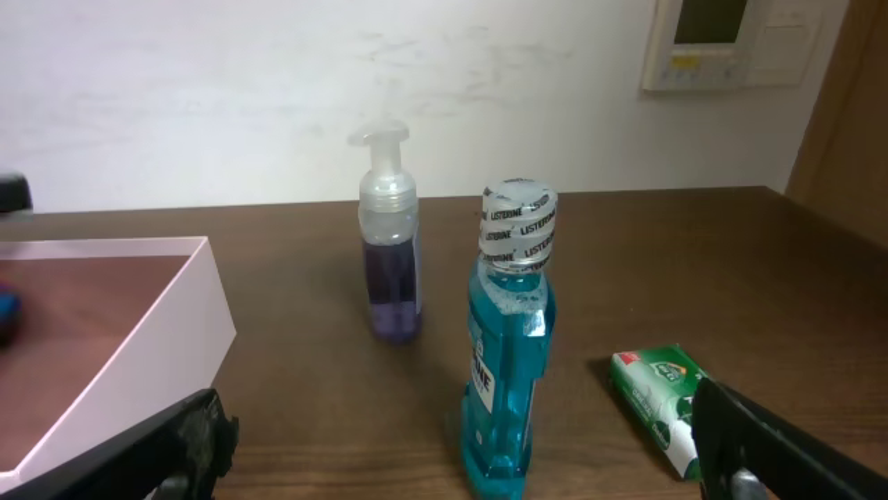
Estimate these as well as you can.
Best lateral move for the gripper to line up with the green soap box at (659, 403): right.
Distance to the camera of the teal mouthwash bottle at (507, 363), compared with the purple pump bottle at (391, 264): closer.
In the photo, the purple pump bottle at (391, 264) appears, relative to the green soap box at (659, 403), more to the left.
From the camera's view, relative to the green soap box at (659, 403), the teal mouthwash bottle at (507, 363) is on the left.
The teal mouthwash bottle at (507, 363) is the target; the vertical direction the purple pump bottle at (391, 264) needs to travel in the image is down.
The way the purple pump bottle at (391, 264) must go, vertically in the frame, to land at the green soap box at (659, 403) is down.
